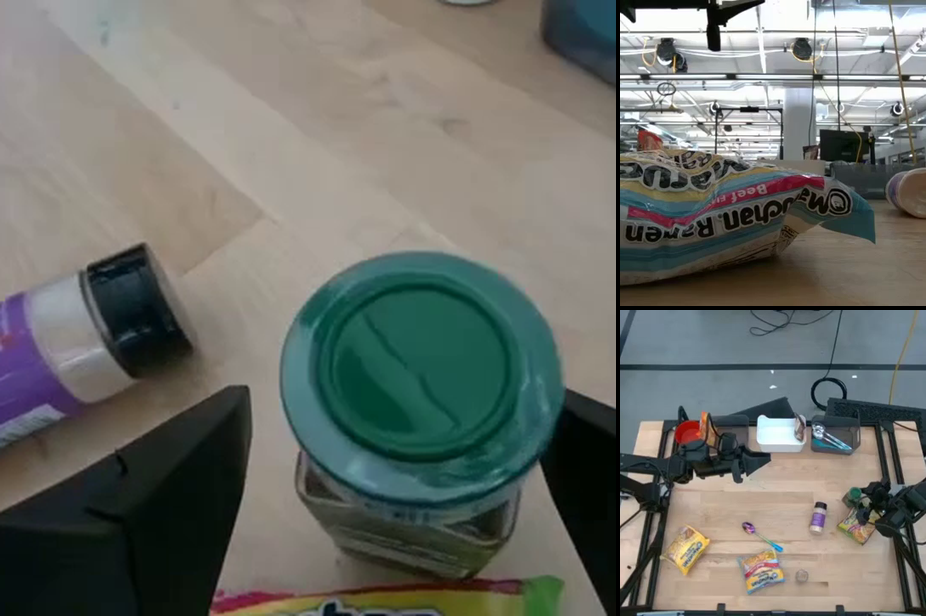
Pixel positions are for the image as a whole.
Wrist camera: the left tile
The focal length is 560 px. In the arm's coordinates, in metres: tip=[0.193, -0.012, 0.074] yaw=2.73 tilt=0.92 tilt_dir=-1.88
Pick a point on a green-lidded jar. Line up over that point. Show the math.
Green-lidded jar: pixel (423, 402)
Where the gripper would land: (389, 405)
Offset right in the image ≈ 0.005 m
Offset up in the image ≈ -0.012 m
Image right, in the arm's axes = (cos(yaw), sin(yaw)) = (cos(2.73), sin(2.73)) = (-0.916, 0.400)
Image up, in the arm's axes = (-sin(yaw), cos(yaw)) = (-0.400, -0.916)
Move = offset right × image right + offset up × image up = 0.005 × (-0.916, 0.400) + (-0.012) × (-0.400, -0.916) = (0.000, 0.013) m
Target = tip + move = (0.193, -0.012) + (0.000, 0.013) = (0.193, 0.001) m
Length of the move = √(0.000² + 0.013²) = 0.013 m
Lined up already (within 0.02 m)? 0.013 < 0.02, so yes
